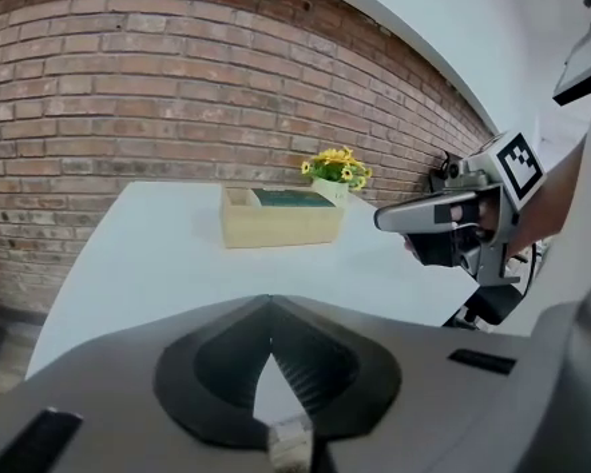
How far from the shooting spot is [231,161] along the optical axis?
0.58m

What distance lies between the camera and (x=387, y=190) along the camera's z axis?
100.9 centimetres

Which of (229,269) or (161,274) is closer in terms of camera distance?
(161,274)

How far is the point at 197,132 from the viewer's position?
0.49m

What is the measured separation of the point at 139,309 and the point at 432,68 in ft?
4.59

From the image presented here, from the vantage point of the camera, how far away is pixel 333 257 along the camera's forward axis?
1.305 ft

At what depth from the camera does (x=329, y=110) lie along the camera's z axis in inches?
24.83

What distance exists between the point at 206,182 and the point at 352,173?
1.522 ft

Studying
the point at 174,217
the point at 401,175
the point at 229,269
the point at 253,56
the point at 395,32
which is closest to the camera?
the point at 229,269

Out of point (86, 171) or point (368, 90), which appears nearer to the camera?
point (86, 171)

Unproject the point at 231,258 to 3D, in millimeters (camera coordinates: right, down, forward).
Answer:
(-104, 38, 326)

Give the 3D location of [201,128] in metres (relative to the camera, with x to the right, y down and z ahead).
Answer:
(-0.271, -0.306, 0.487)

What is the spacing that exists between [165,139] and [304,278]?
1.720 feet

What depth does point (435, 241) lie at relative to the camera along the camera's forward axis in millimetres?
225

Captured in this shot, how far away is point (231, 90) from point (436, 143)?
47.05 inches

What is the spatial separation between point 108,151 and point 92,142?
2.23 inches

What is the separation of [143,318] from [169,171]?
1.561 feet

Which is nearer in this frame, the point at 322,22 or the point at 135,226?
the point at 135,226

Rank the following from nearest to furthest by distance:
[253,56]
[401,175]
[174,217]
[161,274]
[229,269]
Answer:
1. [161,274]
2. [229,269]
3. [174,217]
4. [253,56]
5. [401,175]

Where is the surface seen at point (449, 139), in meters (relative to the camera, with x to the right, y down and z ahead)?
(1.041, -0.587, 1.079)

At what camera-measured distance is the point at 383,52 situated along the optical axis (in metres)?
0.58

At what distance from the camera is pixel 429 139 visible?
97.8 centimetres

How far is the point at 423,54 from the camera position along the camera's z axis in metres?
0.59
